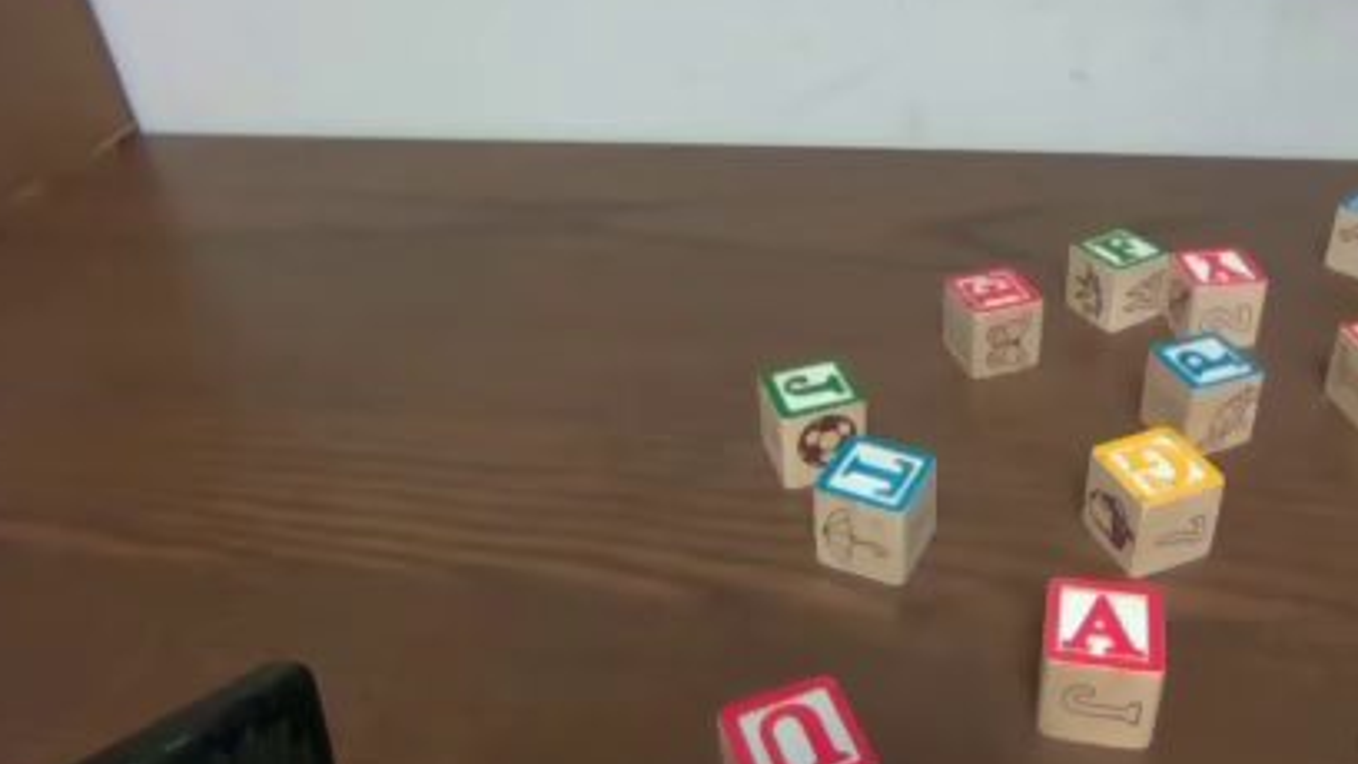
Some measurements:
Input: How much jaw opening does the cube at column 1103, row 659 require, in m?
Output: roughly 0.030 meters
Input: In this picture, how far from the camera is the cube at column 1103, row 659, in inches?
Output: It's about 10.6 inches away.
